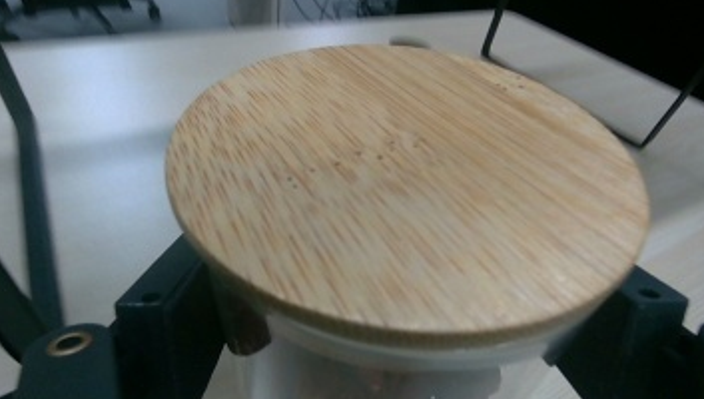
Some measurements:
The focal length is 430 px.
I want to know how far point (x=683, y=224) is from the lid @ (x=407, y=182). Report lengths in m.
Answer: About 0.385 m.
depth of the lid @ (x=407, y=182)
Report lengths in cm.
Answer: About 7.0 cm.
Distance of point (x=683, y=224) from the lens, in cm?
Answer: About 35.3 cm.
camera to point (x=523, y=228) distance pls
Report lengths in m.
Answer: About 0.064 m.
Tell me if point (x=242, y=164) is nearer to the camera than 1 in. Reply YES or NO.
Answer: NO.
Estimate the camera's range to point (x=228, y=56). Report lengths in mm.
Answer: About 483 mm.
